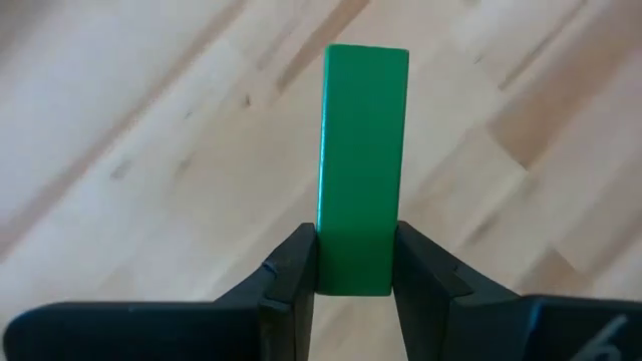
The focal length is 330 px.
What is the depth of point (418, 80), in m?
0.179
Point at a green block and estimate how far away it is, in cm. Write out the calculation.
Pixel: (366, 70)
Opposite edges: (353, 295), (367, 47)
Apparent span = √((367 - 353)² + (295 - 47)²) = 248 px
Physical span ≈ 7.1 cm
Depth = focal length × physical span / apparent span = 330 × 7.1 / 248 = 9.4 cm
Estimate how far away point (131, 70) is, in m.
0.162
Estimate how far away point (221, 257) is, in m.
0.174
